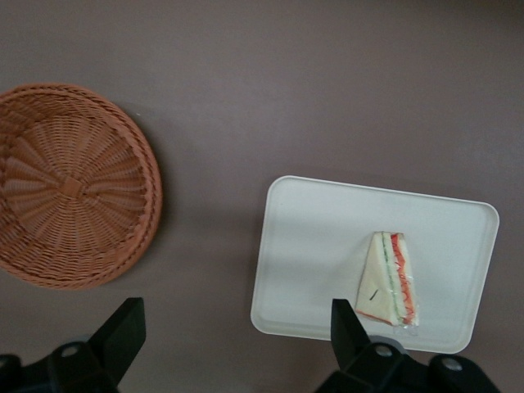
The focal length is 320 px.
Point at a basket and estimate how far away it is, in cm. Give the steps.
Location: (80, 188)
Edge pixels: (81, 88), (81, 287)
Size in pixels = 287 - 88 = 199 px
True size ≈ 28.2 cm
Distance = focal length × true size / size in pixels = 320 × 28.2 / 199 = 45.3 cm
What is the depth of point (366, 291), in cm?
50.2
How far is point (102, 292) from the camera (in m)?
0.52
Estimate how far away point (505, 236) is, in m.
0.52
